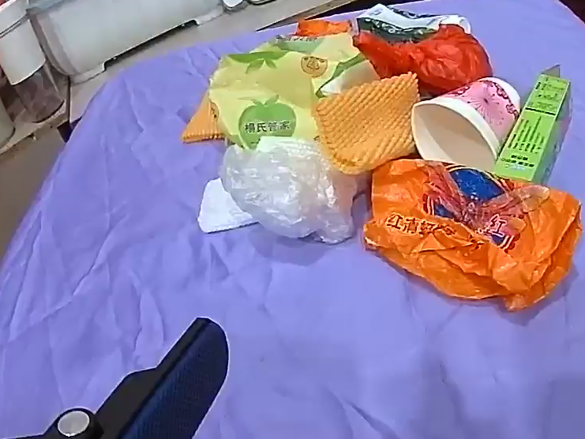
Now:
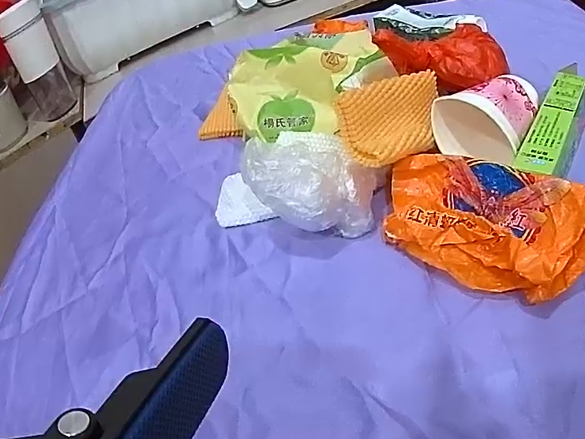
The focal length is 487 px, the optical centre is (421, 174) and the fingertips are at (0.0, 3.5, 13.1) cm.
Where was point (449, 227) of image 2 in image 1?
[428, 233]
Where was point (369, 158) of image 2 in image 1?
[347, 165]
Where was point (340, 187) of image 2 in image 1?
[320, 194]
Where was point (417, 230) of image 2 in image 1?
[396, 236]
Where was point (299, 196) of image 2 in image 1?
[278, 203]
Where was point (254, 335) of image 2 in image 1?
[238, 342]
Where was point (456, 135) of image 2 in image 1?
[437, 139]
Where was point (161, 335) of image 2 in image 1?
[145, 343]
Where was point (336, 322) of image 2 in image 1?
[318, 329]
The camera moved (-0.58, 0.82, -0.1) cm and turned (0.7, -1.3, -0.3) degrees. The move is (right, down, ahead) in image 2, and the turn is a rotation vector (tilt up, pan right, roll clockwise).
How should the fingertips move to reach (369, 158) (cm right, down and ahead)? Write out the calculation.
In image 1: (347, 165)
Lens distortion: small
With the camera's turn undone = (347, 165) rotated by (-0.7, 1.3, 0.3) degrees = (358, 171)
Disparity in y = 171 - 158 = 13 px
Pixels from centre = 171 - 174 = -3 px
Depth = (focal length * move down - pixels from centre * move ahead) / disparity = (487 * 0.82 - (-3) * (-0.1)) / 13 = (399.34 - 0.3) / 13 = 399.04 / 13 = 30.7 cm
Right of the camera = (x - centre x) * depth / focal length = (369 - 421) * 30.7 / 487 = -3.3 cm
Down from the camera = (y - centre y) * depth / focal length = (158 - 174) * 30.7 / 487 = -1.0 cm
Offset = (right, down, depth) - fingertips = (-3.3, -1.0, 30.7) - (0.0, 3.5, 13.1) = (-3.3, -4.5, 17.6) cm
If I closed now, would that point be between the fingertips? no
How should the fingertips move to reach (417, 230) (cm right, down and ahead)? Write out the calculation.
In image 1: (396, 236)
Lens distortion: too large to triangulate
Depth ≈ 31.2 cm
Right of the camera = (x - centre x) * depth / focal length = (417 - 421) * 31.2 / 487 = -0.3 cm
Down from the camera = (y - centre y) * depth / focal length = (230 - 174) * 31.2 / 487 = 3.6 cm
Offset = (right, down, depth) - fingertips = (-0.3, 3.6, 31.2) - (0.0, 3.5, 13.1) = (-0.3, 0.1, 18.1) cm
If I closed now, would that point be between the fingertips? no
